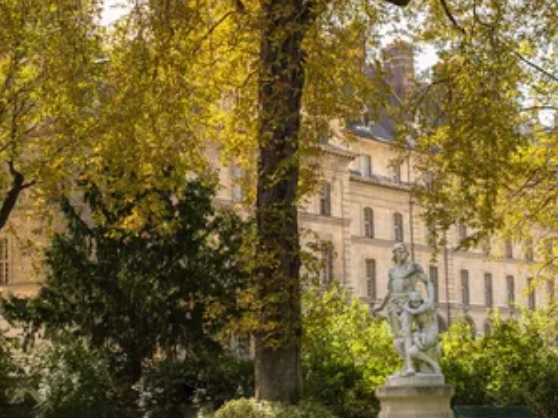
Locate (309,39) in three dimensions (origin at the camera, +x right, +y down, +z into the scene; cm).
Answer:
(53, -296, 2055)

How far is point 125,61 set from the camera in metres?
20.0

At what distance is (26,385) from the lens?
26010mm

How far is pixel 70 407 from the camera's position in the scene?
2472 cm

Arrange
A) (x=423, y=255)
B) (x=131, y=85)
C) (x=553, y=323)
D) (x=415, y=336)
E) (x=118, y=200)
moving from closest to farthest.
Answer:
(x=415, y=336)
(x=131, y=85)
(x=118, y=200)
(x=553, y=323)
(x=423, y=255)

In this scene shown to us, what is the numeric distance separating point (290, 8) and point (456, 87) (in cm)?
430

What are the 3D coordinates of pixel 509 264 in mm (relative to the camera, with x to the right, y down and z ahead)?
(15081, 3661, 76293)

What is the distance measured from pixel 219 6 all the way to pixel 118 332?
7.89 metres

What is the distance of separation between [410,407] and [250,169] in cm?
1079

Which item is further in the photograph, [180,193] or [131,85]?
[180,193]

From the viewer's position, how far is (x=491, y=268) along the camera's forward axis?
246ft

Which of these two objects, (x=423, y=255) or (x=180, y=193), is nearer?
(x=180, y=193)

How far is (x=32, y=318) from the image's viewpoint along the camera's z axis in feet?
90.2

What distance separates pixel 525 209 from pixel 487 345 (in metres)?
5.13

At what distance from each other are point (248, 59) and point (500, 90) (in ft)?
19.1

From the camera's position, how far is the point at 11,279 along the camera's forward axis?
5232 cm

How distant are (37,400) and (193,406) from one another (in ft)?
10.9

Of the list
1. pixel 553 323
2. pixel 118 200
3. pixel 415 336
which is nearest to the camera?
pixel 415 336

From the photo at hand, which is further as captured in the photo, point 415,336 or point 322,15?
point 322,15

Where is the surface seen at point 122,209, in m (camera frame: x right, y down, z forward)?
(-3.47, 0.02, 26.17)

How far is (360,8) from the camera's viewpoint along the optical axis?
77.8 feet

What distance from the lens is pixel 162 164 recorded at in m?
21.0

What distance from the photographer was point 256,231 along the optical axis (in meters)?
22.5
